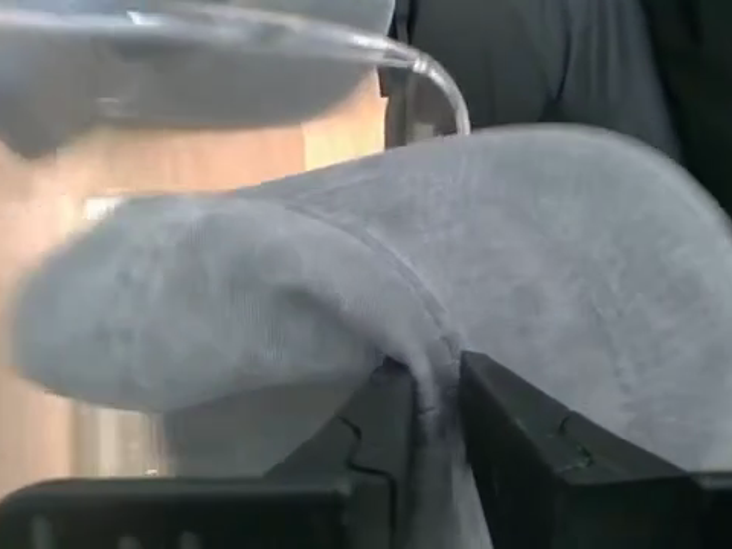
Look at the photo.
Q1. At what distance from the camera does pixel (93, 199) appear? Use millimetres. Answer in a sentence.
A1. The distance between the lens and pixel (93, 199) is 226 mm.

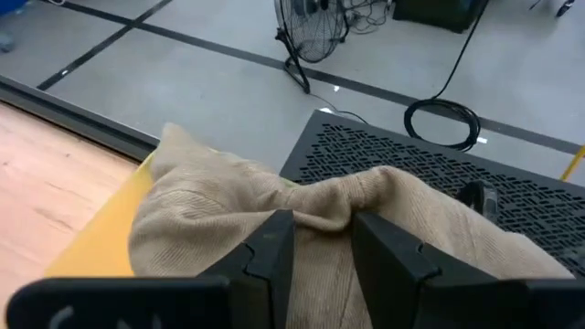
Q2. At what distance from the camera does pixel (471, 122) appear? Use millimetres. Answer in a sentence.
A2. The distance between the lens and pixel (471, 122) is 1358 mm.

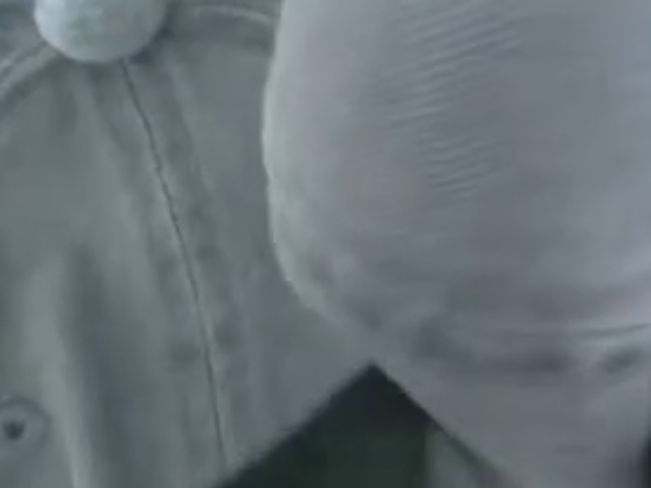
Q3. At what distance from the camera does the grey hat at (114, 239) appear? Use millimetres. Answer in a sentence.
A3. The distance between the lens and the grey hat at (114, 239) is 128 mm.

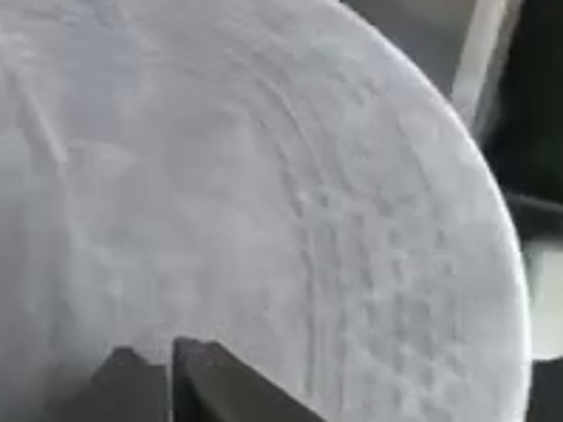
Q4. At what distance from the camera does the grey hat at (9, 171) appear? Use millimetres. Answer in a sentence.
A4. The distance between the lens and the grey hat at (9, 171) is 95 mm.

